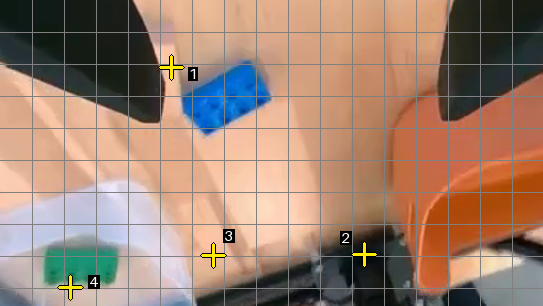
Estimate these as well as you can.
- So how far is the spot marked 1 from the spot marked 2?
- Around 320mm.
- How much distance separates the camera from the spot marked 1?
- Around 351mm.
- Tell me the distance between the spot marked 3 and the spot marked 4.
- Around 149mm.
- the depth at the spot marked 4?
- Around 516mm.
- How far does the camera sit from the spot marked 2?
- Around 543mm.
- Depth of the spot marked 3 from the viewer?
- Around 531mm.
